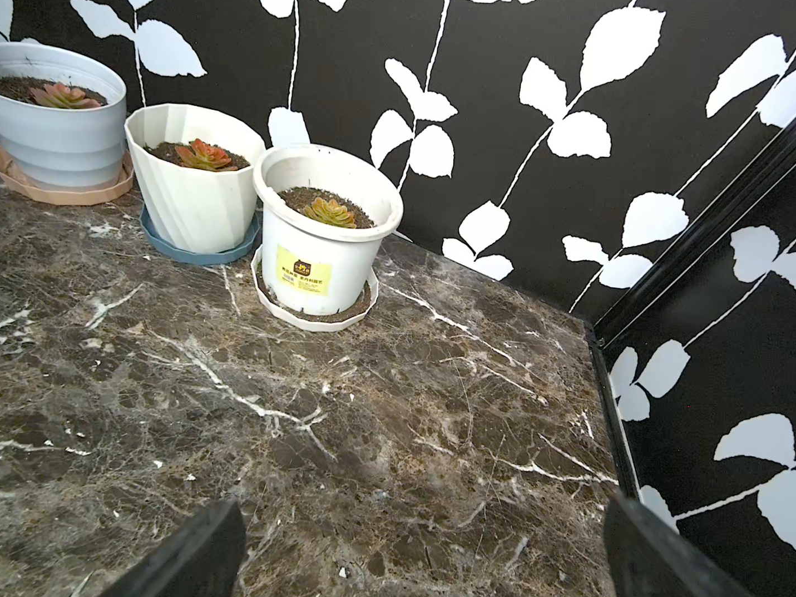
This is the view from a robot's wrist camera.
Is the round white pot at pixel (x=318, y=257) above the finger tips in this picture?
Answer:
Yes
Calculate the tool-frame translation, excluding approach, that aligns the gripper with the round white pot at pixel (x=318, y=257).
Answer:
Left 0.112 m / down 0.054 m
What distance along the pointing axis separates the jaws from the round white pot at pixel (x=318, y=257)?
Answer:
0.318 m
